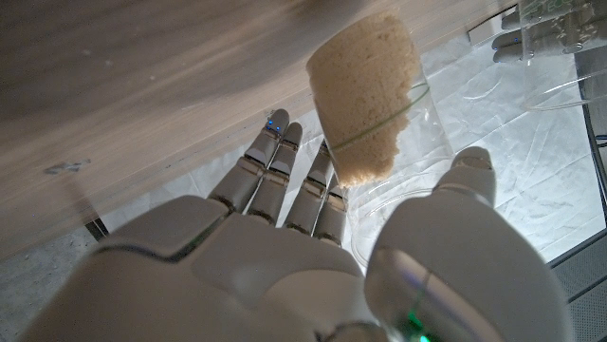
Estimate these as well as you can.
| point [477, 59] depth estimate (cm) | 67.5 |
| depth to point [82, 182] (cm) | 20.6 |
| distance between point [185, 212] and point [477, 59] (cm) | 91.6 |
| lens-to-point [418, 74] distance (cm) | 10.1 |
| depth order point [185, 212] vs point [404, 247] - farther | point [185, 212] |
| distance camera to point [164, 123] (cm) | 16.5 |
